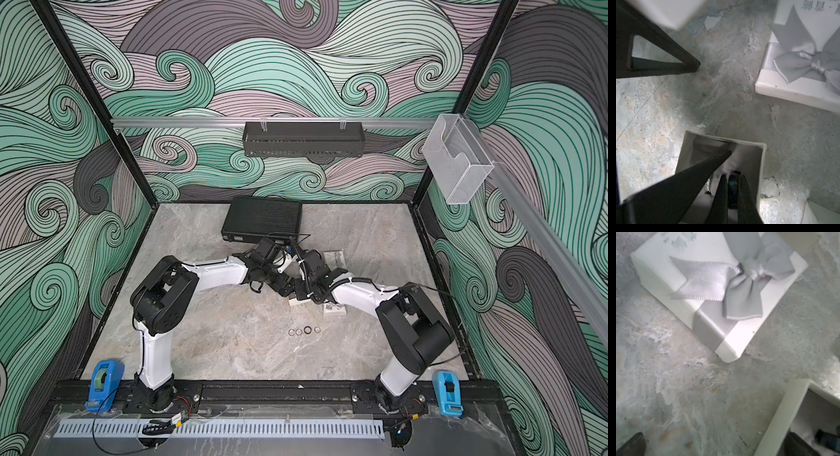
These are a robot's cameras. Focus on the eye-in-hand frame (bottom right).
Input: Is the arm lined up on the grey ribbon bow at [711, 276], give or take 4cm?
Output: No.
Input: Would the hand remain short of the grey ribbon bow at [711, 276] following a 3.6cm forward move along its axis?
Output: No.
